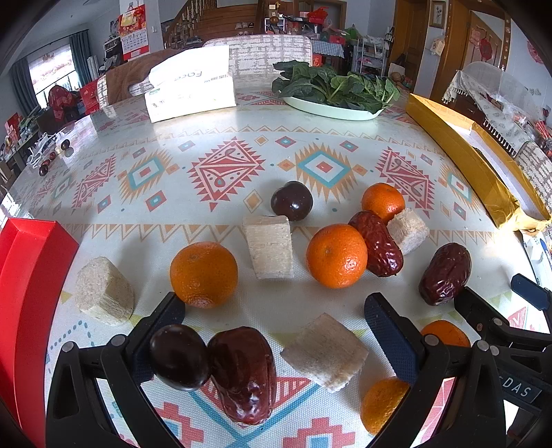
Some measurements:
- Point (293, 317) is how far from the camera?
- roughly 11.0 cm
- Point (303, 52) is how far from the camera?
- roughly 57.4 cm
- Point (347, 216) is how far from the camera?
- roughly 15.3 cm
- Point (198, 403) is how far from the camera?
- roughly 7.9 cm
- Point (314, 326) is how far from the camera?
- roughly 8.4 cm
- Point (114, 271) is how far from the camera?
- roughly 9.6 cm
